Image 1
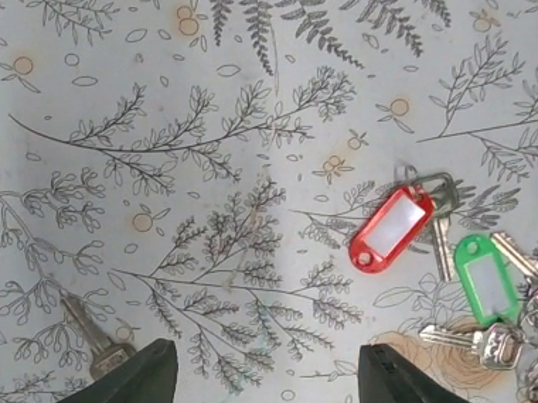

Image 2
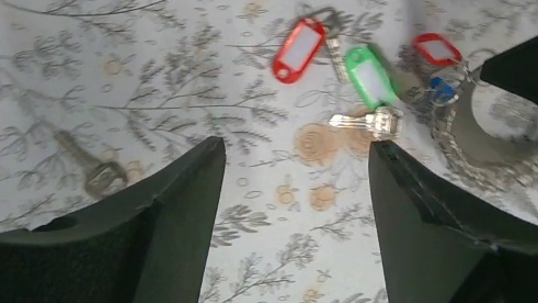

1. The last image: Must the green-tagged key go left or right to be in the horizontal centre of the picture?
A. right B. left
B.
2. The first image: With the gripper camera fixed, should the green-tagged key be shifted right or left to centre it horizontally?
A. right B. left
B.
